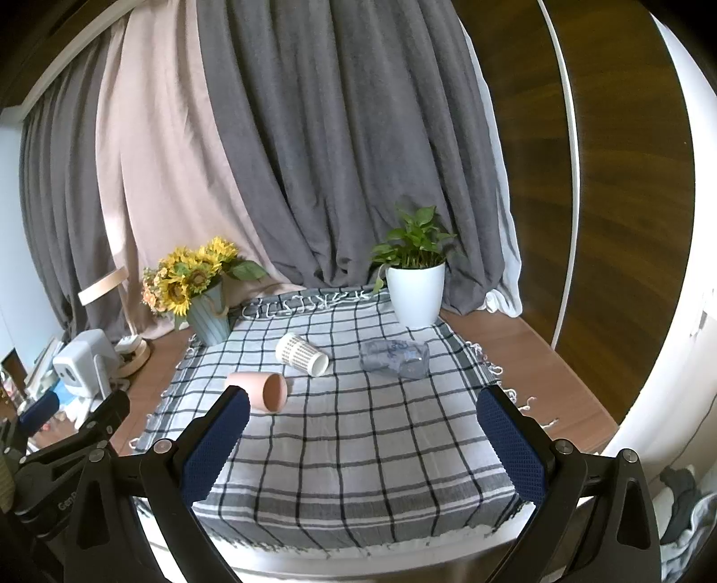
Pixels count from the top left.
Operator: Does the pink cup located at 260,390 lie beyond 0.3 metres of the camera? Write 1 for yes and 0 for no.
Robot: 1
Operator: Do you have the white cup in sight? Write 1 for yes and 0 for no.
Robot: 1
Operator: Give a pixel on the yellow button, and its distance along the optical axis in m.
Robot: Not in this picture
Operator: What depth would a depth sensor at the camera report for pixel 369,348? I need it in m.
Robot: 0.505 metres
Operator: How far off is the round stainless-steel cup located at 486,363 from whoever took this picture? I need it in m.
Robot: Not in view
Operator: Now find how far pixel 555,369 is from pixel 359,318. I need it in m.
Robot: 0.494 metres
